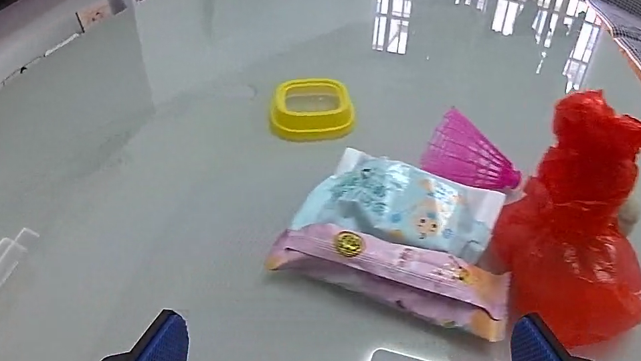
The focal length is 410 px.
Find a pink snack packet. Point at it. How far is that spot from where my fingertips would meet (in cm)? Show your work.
Where the fingertips would meet: at (350, 306), depth ≈ 13.1 cm
Pink snack packet: at (441, 289), depth ≈ 19.6 cm
Forward = object depth − fingertip depth = 19.6 − 13.1 = 6.5 cm
Right of the fingertips ≈ 4.5 cm
Down from the fingertips ≈ 0.9 cm
Straight-line distance = √(forward² + right² + down²) = √(6.5² + 4.5² + 0.9²) = 8.0 cm
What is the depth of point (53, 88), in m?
0.380
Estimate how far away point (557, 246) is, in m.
0.192
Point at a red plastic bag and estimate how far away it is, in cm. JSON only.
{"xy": [575, 267], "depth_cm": 18.1}
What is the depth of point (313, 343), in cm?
20.2
